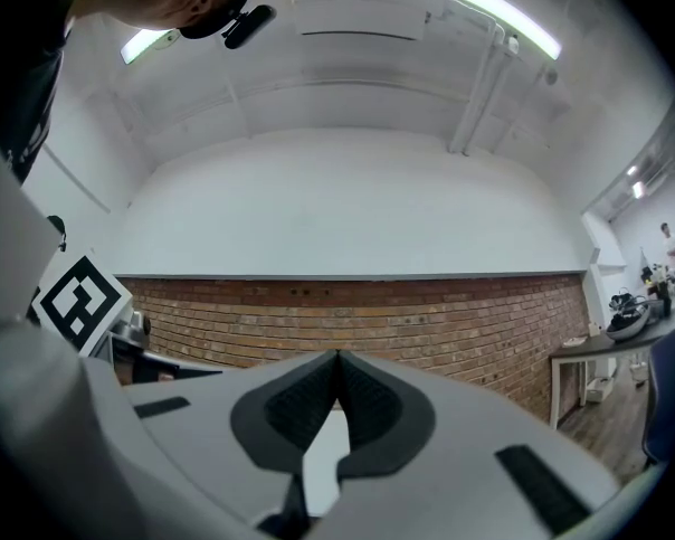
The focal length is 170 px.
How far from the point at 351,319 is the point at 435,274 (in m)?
0.524

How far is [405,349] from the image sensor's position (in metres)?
0.831

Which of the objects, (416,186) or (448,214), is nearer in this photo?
(448,214)

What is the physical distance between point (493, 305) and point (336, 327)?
1.066 metres

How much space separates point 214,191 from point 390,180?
1.450 metres

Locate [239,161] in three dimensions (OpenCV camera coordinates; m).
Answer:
(-0.944, -1.042, 1.327)

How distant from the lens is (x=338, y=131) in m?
1.489

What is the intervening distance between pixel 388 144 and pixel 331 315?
5.320 ft

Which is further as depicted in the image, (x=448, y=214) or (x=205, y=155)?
(x=205, y=155)

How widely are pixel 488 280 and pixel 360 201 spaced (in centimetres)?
107.2

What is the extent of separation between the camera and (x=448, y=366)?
77.9 cm

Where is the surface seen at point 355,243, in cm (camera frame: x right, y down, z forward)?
(10.3, -14.9, 92.9)

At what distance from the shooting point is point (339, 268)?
87.0 cm

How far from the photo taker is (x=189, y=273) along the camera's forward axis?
0.882m

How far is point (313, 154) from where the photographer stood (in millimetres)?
1302

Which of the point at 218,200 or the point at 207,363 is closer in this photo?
the point at 207,363

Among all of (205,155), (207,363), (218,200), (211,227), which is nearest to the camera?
(207,363)

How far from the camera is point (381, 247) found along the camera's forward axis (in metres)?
0.915

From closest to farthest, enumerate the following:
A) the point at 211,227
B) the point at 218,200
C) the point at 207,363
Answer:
the point at 207,363
the point at 211,227
the point at 218,200

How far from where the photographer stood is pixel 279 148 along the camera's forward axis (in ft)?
4.519

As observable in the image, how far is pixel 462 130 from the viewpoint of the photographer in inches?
45.71

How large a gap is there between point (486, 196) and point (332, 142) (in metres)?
1.492

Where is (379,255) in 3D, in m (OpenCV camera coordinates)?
(0.227, -0.078, 0.896)
